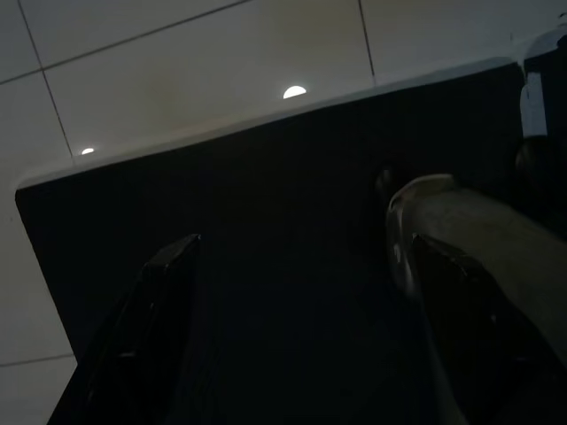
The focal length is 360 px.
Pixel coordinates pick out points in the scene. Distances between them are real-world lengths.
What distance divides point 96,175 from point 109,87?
17.5cm

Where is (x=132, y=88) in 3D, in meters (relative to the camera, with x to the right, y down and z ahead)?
(-0.284, -0.225, 0.664)

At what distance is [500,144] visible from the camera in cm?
57.9

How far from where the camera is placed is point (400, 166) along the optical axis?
61.0cm

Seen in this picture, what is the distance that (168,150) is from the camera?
67.5 cm

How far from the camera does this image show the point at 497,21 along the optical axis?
1.788 ft

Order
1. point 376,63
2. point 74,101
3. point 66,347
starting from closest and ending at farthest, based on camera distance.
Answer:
point 376,63 → point 74,101 → point 66,347

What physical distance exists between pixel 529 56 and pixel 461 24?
0.372ft

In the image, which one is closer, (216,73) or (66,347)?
(216,73)

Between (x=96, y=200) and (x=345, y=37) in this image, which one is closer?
(x=345, y=37)

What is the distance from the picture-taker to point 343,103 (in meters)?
0.604

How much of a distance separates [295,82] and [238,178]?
195 millimetres

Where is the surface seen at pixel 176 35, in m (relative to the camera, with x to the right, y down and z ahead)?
(-0.192, -0.307, 0.630)

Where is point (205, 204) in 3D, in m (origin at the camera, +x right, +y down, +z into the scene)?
(-0.155, -0.011, 0.686)

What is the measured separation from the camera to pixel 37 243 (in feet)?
2.573

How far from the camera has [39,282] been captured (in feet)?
2.650

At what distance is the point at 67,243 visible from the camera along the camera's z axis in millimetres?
769

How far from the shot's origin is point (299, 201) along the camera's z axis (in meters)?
0.651

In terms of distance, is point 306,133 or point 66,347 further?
point 66,347

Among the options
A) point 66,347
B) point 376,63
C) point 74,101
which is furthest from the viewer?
point 66,347

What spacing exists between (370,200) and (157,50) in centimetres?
46.2

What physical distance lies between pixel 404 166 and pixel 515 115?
0.184m

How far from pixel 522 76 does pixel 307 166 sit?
1.179 feet
